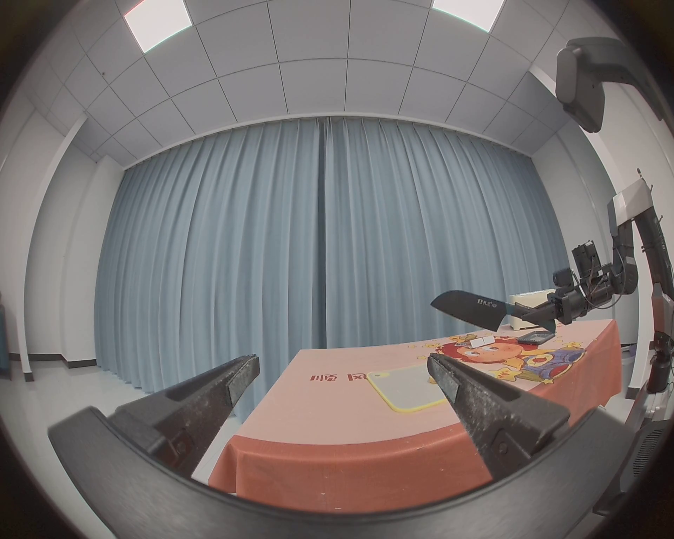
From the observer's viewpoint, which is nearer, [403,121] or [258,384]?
[258,384]

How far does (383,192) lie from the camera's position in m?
1.442

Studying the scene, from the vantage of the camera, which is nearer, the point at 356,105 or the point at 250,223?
the point at 250,223

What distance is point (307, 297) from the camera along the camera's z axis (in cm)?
121.9

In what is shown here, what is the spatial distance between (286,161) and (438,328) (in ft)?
6.247

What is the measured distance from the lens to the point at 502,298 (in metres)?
1.245

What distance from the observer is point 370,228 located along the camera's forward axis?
137.3cm

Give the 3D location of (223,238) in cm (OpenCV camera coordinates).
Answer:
(-92.7, -23.9, 133.9)

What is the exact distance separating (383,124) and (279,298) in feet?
6.718

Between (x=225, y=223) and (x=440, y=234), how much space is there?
5.877 ft

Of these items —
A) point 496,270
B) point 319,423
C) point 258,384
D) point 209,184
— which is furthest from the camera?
point 209,184

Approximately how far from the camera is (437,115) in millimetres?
1517

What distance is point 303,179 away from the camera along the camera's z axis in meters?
1.446

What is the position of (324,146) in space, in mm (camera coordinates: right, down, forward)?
(-118, -1168, 1542)

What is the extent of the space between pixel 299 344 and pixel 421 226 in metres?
1.292

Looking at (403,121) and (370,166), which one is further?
(403,121)

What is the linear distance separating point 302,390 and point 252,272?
1146mm

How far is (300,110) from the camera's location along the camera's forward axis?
1.541m

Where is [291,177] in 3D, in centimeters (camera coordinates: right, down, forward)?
(-38.7, -77.6, 144.1)

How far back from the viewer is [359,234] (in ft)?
4.460

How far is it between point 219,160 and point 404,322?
229.9cm

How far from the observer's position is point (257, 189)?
4.715ft

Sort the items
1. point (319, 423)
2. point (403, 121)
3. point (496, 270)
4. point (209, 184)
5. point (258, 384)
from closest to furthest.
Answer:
1. point (319, 423)
2. point (258, 384)
3. point (496, 270)
4. point (209, 184)
5. point (403, 121)
